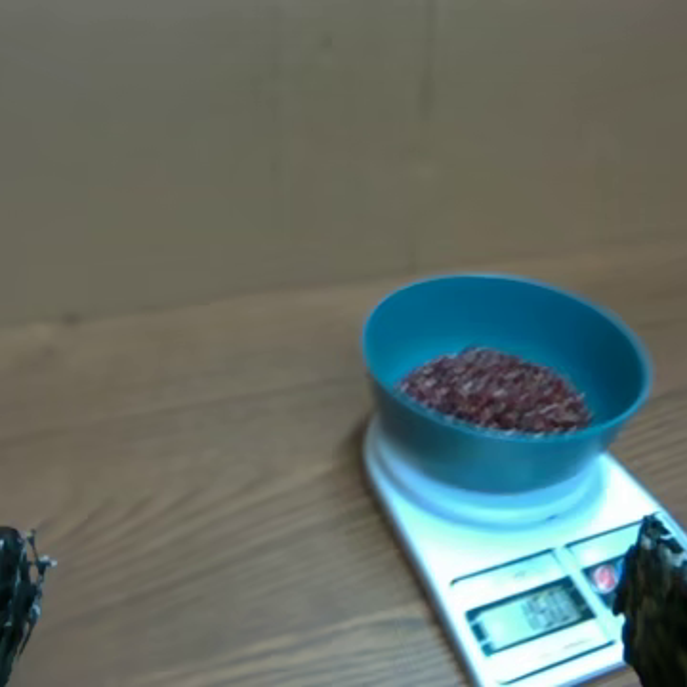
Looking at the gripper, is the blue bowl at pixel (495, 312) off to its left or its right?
Right
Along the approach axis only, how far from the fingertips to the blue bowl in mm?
338 millimeters
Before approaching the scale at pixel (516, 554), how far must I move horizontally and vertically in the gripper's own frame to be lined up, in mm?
Right 100 millimeters, down 182 millimeters
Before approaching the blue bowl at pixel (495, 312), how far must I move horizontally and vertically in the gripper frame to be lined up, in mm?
Right 114 millimeters, down 101 millimeters
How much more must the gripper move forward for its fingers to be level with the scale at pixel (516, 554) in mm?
185 millimeters
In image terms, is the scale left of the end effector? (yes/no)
No
